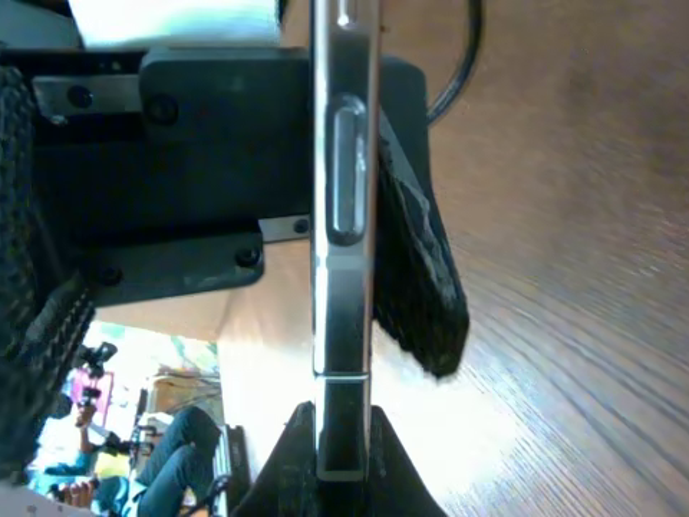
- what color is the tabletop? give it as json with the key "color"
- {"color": "brown"}
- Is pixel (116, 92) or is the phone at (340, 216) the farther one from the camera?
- Pixel (116, 92).
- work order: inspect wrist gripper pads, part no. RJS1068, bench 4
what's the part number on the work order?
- the part number is RJS1068.
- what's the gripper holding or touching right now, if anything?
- it's holding a slim, shiny silver thing seen edge-on that looks like a phone.
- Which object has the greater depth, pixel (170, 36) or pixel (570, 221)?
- Pixel (570, 221).
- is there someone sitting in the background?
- yes, someone is sitting in the background at the lower left.
